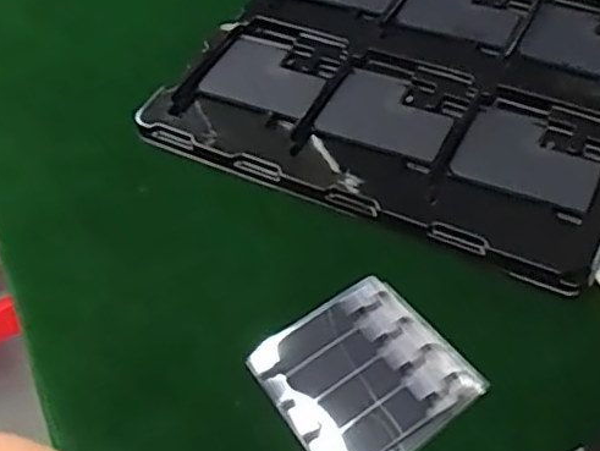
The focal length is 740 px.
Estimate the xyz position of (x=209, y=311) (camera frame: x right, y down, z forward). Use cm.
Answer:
(-5.2, 5.0, 43.6)

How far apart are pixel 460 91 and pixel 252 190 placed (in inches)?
6.41

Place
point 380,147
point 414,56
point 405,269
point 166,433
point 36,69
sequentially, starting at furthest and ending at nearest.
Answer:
1. point 36,69
2. point 414,56
3. point 380,147
4. point 405,269
5. point 166,433

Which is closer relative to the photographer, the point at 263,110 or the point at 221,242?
the point at 221,242

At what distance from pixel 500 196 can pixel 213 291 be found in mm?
187

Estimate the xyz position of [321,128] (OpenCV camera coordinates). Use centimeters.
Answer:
(1.5, -6.7, 50.6)

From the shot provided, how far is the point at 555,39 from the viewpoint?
54.2 cm

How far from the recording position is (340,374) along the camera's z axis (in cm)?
39.5

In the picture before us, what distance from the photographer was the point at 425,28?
1.821 feet

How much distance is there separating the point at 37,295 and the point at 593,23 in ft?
1.45

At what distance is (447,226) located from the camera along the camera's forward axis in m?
0.43

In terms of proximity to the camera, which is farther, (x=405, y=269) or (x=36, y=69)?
(x=36, y=69)

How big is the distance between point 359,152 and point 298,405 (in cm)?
17.7

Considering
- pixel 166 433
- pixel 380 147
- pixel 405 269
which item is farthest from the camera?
pixel 380 147

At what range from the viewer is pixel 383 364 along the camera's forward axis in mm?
395

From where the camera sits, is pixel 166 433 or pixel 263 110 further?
pixel 263 110

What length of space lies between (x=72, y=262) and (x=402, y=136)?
8.83 inches

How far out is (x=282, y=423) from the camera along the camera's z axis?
0.38 metres

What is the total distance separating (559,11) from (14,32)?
45.7 centimetres

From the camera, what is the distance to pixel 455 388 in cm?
38.3

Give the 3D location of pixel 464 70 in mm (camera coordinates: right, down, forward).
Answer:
(119, -112, 519)

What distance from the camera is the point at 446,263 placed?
1.413 feet

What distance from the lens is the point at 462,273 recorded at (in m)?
0.43
